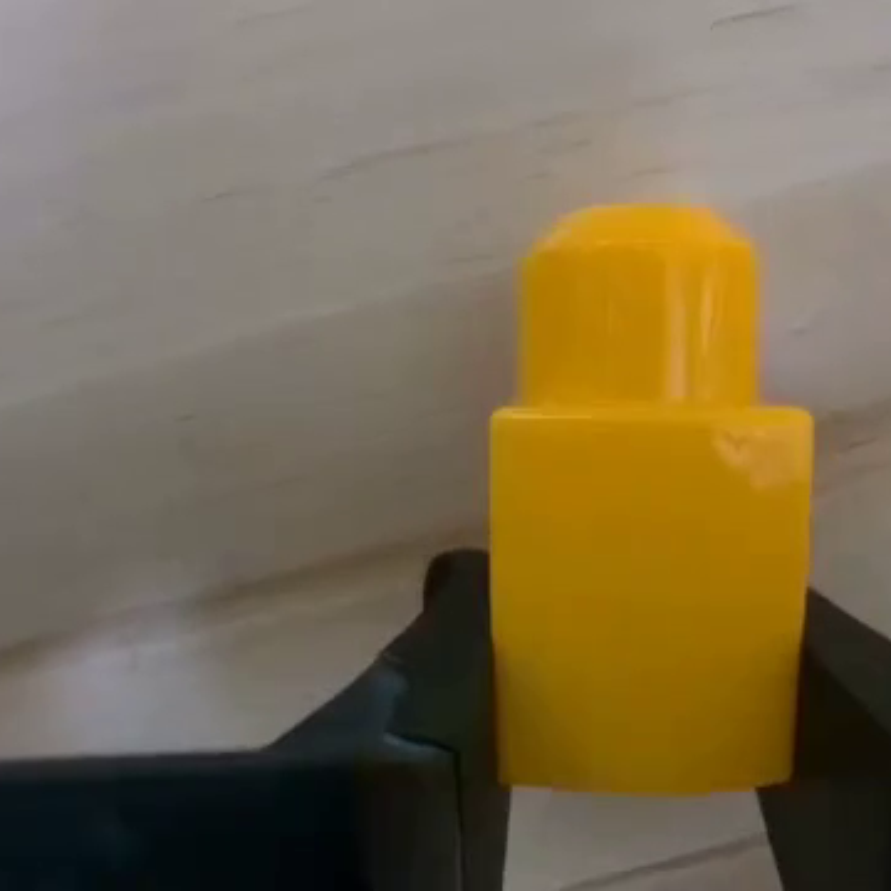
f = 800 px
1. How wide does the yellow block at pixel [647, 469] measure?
0.031 meters.
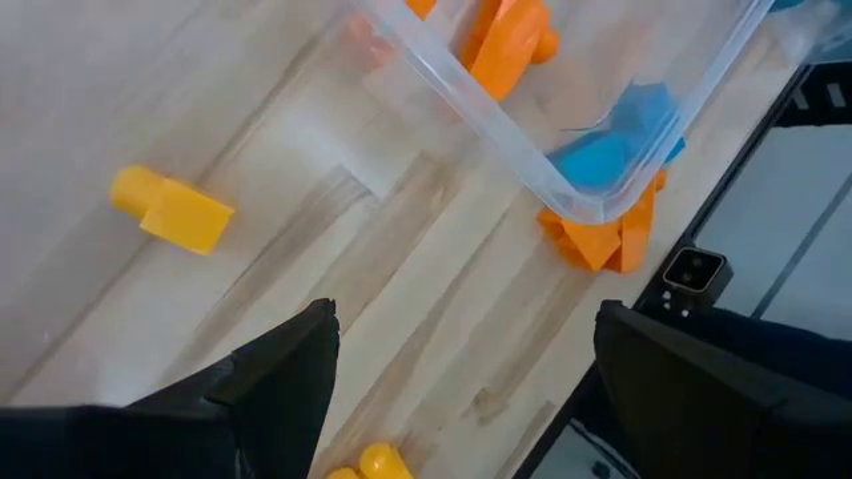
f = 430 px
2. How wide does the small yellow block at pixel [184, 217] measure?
0.031 meters.
